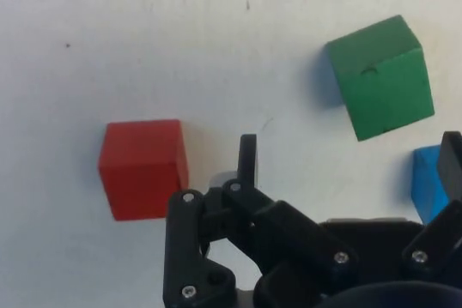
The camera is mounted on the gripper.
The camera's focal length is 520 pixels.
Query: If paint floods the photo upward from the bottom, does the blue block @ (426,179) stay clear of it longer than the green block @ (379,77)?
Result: no
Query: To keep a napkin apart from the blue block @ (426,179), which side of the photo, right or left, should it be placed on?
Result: left
